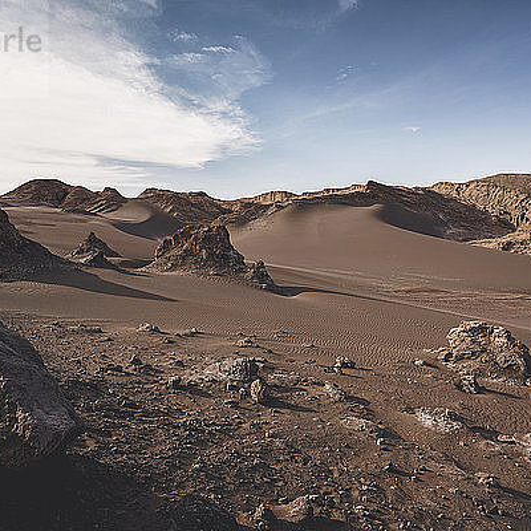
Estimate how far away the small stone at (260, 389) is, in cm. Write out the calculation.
Edges: (258, 378), (258, 403)
True size ~ 27.7 cm
Size in the image = 403 - 378 = 25 px
Focal length ~ 420 px
Depth = focal length * true size / size in the image = 420 * 27.7 / 25 = 465.4 cm
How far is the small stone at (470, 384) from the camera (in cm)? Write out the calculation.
Edges: (453, 384), (481, 384)
True size ~ 35.7 cm
Size in the image = 481 - 453 = 28 px
Depth = focal length * true size / size in the image = 420 * 35.7 / 28 = 535.5 cm
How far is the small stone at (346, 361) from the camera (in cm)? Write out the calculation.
Edges: (334, 363), (356, 364)
True size ~ 30.9 cm
Size in the image = sqrt((356 - 334)**2 + (364 - 363)**2) = 22 px
Depth = focal length * true size / size in the image = 420 * 30.9 / 22 = 589.9 cm
